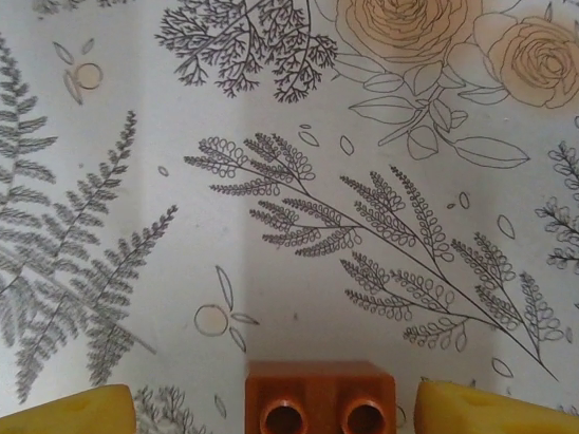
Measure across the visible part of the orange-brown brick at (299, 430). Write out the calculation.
Actual size ≈ 3.1 cm
Edges: (245, 430), (396, 430)
Size in the image = 396 - 245 = 151 px
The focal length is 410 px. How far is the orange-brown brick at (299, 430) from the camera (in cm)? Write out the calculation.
Distance = focal length * actual size / size in the image = 410 * 3.1 / 151 = 8.4 cm
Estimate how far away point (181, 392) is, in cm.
10.3
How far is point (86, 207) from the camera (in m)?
0.11
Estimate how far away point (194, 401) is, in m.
0.10
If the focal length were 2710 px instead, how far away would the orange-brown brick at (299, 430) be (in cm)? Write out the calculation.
Distance = focal length * actual size / size in the image = 2710 * 3.1 / 151 = 55.6 cm
